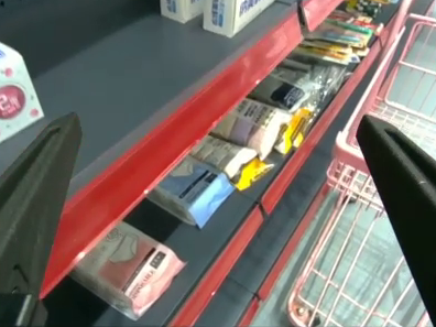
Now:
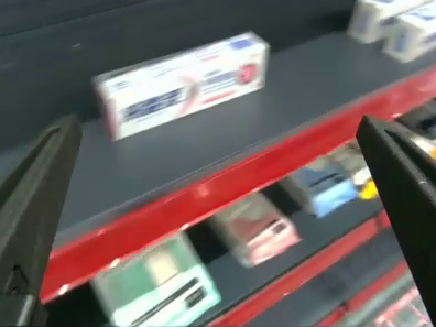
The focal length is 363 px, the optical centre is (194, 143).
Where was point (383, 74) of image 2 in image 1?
[210, 54]
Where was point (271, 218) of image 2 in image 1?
[146, 250]
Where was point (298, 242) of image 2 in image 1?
[183, 268]
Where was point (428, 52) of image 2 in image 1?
[251, 20]
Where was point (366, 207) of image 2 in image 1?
[245, 198]
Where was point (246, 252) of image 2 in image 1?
[126, 304]
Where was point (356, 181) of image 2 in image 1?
[229, 173]
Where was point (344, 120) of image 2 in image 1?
[166, 132]
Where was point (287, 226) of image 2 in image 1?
[167, 253]
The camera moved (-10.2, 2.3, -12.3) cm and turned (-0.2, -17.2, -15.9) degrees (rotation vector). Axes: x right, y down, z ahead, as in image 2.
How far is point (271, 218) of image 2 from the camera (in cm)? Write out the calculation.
In image 1: (146, 250)
Lens distortion: small
Corrected for the turn = (146, 250) rotated by (0.2, 17.2, 15.9) degrees = (227, 246)
Shift in x = 227 - 271 = -44 px
Pixels from centre = 227 - 194 = 33 px
Depth = (focal length · move right - pixels from centre · move ahead) / shift = (363 · (-10.2) - 33 · (-12.3)) / (-44) = (-3702.6 - (-405.9)) / (-44) = -3296.7 / (-44) = 74.9 cm
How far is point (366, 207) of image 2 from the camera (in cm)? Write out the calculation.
In image 1: (245, 198)
Lens distortion: small
Corrected for the turn = (245, 198) rotated by (0.2, 17.2, 15.9) degrees = (344, 230)
Shift in y = 230 - 207 = 23 px
Pixels from centre = 230 - 143 = 87 px
Depth = (focal length · move down - pixels from centre · move ahead) / shift = (363 · 2.3 - 87 · (-12.3)) / 23 = (834.9 - (-1070.1)) / 23 = 1905 / 23 = 82.8 cm
